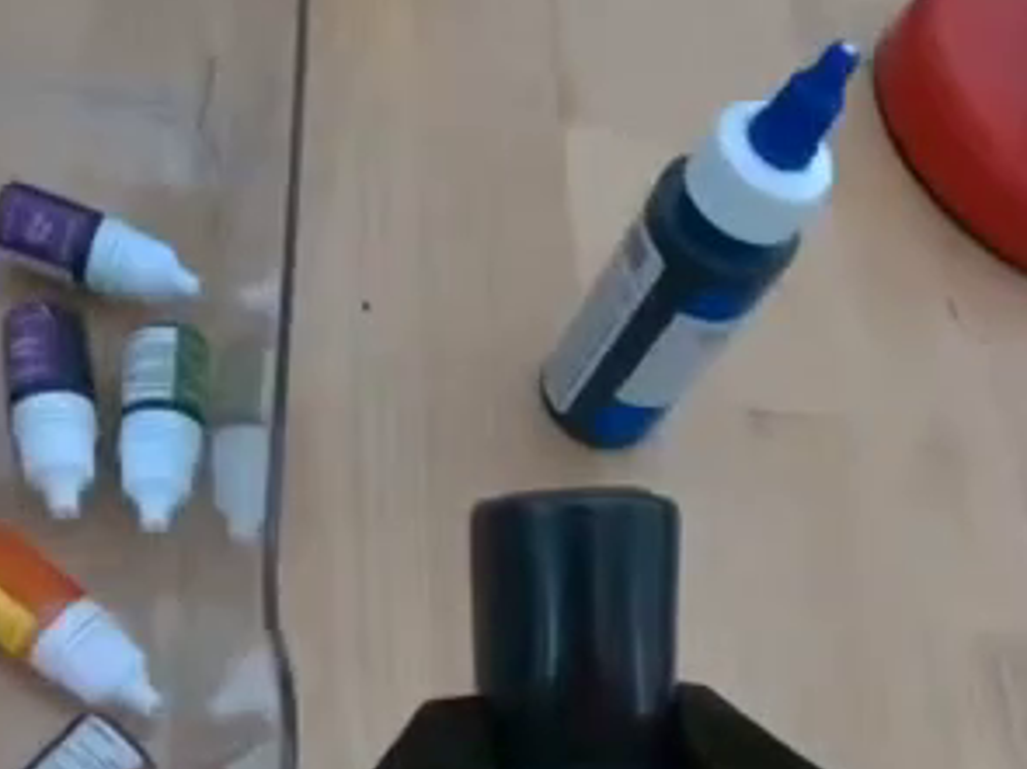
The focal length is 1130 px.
For a 2 in opening, is the blue bottle at 708,252 narrow enough?
Answer: Yes
If I'm looking through this camera, how far away is the blue bottle at 708,252? Reply in plain English.
Answer: The camera is separated from the blue bottle at 708,252 by 9.5 in.
